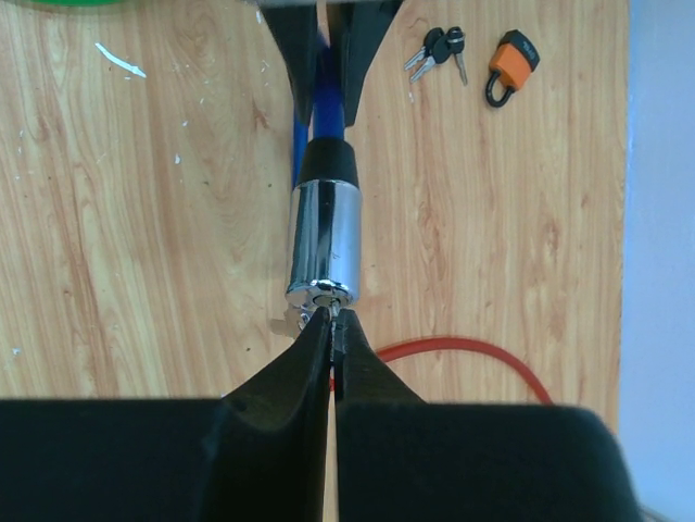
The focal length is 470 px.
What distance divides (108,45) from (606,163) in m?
0.57

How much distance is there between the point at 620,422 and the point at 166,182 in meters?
0.70

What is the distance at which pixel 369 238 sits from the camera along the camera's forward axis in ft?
1.41

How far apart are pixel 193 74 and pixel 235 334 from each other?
0.20 meters

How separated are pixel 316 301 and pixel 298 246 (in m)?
0.02

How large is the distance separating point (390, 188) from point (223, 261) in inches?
6.56

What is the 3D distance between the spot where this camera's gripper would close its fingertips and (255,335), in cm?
25.1

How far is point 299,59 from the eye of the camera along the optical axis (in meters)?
0.17

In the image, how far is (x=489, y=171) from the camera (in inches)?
19.35

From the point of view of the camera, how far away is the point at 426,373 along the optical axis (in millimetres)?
484

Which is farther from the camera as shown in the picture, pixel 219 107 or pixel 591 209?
pixel 591 209

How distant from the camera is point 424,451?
3.1 cm

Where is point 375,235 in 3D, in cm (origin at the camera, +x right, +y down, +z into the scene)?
(2.6, -2.4, 43.1)

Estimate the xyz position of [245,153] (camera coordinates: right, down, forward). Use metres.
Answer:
(-0.078, -0.083, 0.362)

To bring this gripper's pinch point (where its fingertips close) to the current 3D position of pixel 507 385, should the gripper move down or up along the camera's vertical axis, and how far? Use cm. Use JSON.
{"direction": "down", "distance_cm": 12.9}

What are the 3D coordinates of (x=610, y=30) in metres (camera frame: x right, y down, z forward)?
(0.324, -0.282, 0.561)

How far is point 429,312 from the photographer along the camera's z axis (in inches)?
18.73

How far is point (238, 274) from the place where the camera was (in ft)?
1.22

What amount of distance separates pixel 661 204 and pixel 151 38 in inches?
23.81

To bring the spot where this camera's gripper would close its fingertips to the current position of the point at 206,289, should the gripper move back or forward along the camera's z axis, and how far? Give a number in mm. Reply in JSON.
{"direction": "forward", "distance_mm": 212}

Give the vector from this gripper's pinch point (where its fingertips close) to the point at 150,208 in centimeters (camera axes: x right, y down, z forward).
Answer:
(-13.7, -5.6, 18.5)

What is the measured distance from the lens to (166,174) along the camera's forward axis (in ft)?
1.10

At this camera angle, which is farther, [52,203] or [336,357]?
[52,203]

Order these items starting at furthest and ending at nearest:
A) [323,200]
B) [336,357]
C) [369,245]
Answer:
[369,245] > [323,200] > [336,357]

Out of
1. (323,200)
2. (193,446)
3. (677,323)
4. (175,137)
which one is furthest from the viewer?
(677,323)

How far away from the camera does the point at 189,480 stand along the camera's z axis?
0.103 ft
